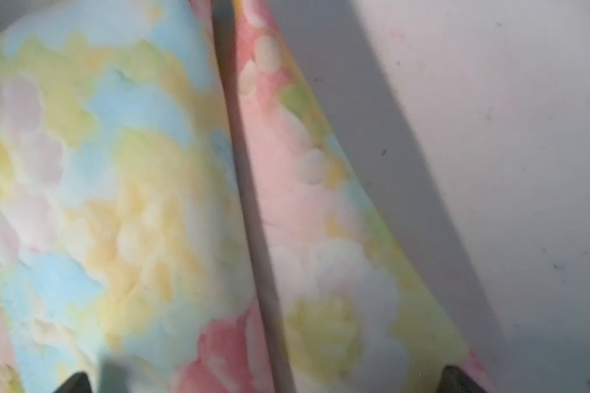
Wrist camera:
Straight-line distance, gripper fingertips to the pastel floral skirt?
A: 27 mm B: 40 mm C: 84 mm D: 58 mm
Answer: D
